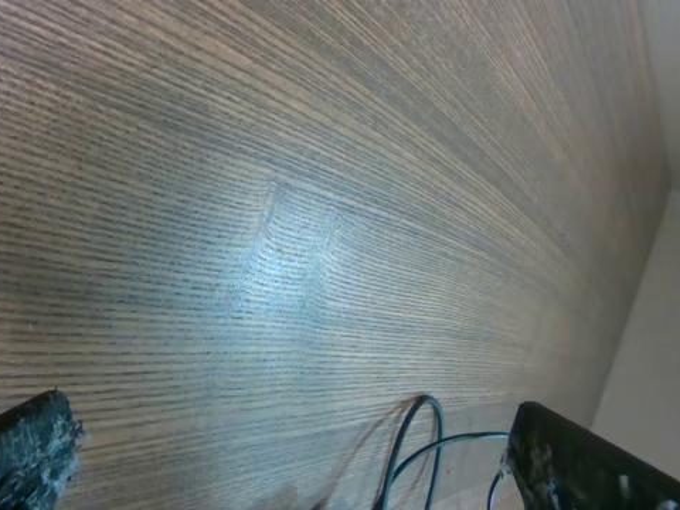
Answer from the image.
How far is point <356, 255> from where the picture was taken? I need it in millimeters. 207 mm
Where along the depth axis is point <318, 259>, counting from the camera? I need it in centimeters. 18.8 cm
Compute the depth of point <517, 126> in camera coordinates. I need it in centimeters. 30.5 cm
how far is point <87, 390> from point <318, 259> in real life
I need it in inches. 3.8 in
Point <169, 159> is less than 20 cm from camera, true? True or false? true
